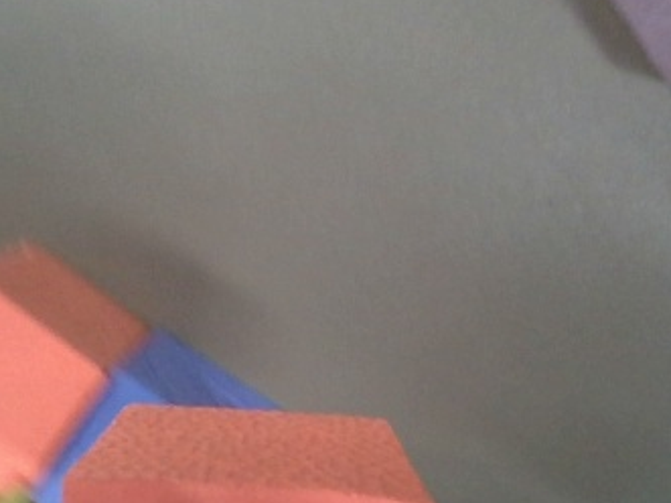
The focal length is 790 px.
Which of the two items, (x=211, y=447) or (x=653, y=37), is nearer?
(x=211, y=447)

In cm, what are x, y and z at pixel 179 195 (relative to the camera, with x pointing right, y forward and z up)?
(-6.1, 30.3, 2.1)

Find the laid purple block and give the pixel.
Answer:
(157, 400)

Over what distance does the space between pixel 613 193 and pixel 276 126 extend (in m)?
0.13

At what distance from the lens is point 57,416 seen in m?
0.26

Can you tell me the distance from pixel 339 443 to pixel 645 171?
20.0 cm

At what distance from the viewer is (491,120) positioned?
29.7 centimetres

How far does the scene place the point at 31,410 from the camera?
10.02 inches

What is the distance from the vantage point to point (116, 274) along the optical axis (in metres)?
0.31

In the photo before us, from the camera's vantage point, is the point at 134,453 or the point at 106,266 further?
the point at 106,266

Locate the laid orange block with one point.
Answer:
[7, 370]

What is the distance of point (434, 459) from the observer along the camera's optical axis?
31.6 centimetres

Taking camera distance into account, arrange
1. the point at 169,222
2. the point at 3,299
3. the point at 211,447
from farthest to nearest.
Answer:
the point at 169,222 → the point at 3,299 → the point at 211,447

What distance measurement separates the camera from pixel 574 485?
31.6 cm

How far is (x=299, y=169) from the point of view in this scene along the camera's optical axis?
0.987ft

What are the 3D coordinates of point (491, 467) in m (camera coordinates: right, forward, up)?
(0.063, 0.316, -0.088)

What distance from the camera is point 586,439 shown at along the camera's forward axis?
31.4 cm

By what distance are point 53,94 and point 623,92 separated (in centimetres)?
21.2

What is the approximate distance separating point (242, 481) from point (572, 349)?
0.708ft
